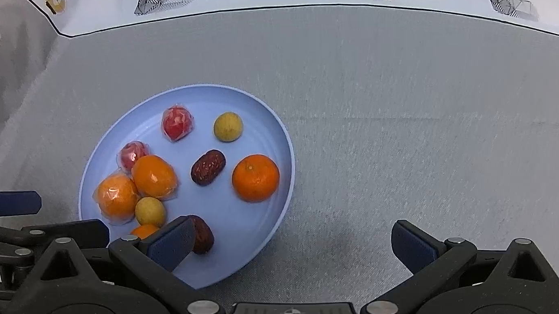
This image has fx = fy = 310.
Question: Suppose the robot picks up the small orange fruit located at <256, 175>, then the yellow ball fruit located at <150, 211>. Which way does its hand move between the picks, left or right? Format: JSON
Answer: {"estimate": "left"}

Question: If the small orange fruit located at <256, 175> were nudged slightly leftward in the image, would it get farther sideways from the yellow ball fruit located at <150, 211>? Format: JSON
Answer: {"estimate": "no"}

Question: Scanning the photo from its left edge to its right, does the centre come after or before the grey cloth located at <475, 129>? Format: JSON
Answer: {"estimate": "before"}

